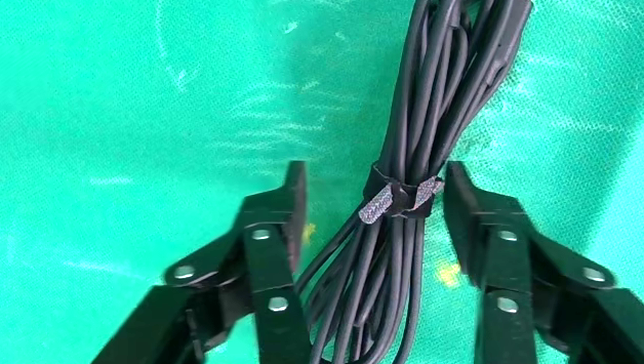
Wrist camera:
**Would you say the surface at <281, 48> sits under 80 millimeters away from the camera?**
no

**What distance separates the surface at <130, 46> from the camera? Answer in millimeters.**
175 millimeters

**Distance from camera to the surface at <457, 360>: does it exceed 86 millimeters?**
yes

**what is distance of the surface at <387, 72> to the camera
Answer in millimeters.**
162 millimeters

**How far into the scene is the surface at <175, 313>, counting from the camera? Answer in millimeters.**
95 millimeters

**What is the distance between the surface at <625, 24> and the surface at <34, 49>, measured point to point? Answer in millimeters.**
222 millimeters

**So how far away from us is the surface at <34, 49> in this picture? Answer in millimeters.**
182 millimeters

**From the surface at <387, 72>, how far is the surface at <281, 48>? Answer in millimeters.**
40 millimeters

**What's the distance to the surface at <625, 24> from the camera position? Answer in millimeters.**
145 millimeters

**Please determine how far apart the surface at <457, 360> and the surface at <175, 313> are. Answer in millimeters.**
141 millimeters

